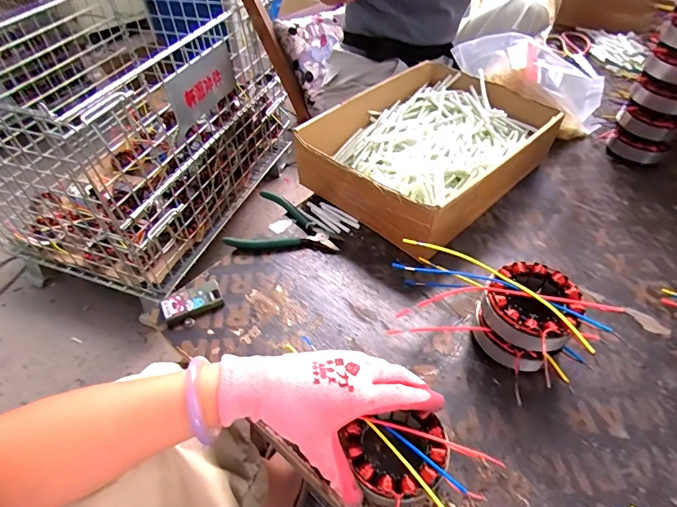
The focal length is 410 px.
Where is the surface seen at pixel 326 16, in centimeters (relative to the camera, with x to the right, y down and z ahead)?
(-3.4, -63.5, 111.9)

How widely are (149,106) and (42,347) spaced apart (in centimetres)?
83.4

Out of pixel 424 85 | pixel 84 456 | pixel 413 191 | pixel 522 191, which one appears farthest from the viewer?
pixel 424 85

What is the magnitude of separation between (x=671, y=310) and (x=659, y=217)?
0.547ft

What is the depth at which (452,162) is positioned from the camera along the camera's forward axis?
0.56 metres

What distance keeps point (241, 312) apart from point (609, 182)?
565 mm

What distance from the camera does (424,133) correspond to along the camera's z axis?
0.63 meters

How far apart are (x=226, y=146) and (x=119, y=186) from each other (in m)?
0.33

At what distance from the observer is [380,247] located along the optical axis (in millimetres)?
538

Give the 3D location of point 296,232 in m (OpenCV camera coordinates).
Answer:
(-0.058, -0.028, 0.565)

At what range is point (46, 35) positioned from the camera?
4.135 feet

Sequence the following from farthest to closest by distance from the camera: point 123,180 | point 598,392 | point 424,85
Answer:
point 123,180
point 424,85
point 598,392

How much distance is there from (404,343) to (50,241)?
3.550ft

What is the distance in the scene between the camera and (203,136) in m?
1.04

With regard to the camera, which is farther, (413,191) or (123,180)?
(123,180)

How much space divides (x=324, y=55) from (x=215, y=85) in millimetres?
301

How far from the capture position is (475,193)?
19.56 inches

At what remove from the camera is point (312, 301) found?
48.0 cm

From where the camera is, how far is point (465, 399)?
15.90 inches

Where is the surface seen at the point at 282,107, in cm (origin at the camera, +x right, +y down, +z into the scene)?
(-18.7, -48.0, 136.7)

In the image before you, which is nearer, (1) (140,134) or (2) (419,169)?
(2) (419,169)

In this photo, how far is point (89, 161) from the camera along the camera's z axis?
49.72 inches

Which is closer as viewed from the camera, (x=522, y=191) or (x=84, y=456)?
(x=84, y=456)
